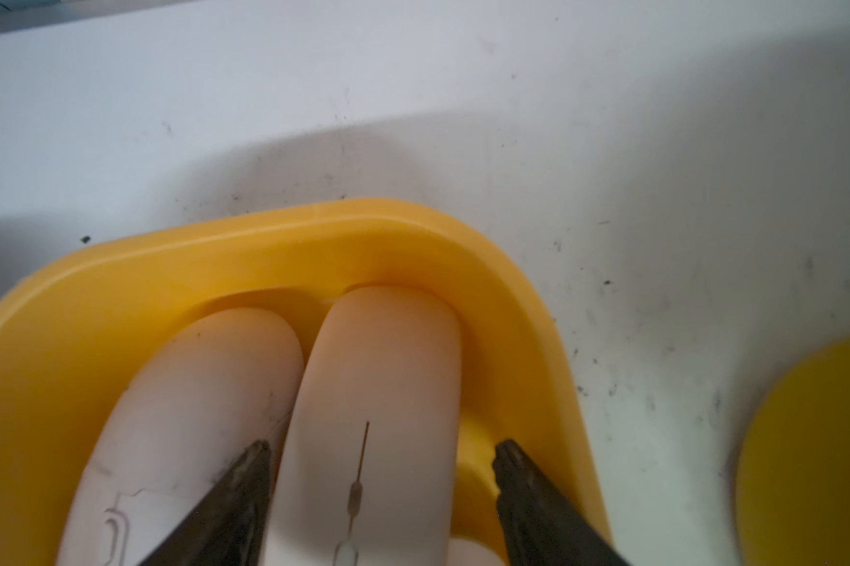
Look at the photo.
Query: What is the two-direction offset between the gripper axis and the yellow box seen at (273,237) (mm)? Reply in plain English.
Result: The alignment correction needed for the yellow box seen at (273,237) in the gripper frame is 32 millimetres to the left and 55 millimetres up.
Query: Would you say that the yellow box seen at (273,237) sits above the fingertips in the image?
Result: Yes.
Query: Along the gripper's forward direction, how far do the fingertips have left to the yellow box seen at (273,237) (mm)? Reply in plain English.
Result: To be level with the yellow box seen at (273,237), the gripper must still advance 23 millimetres.
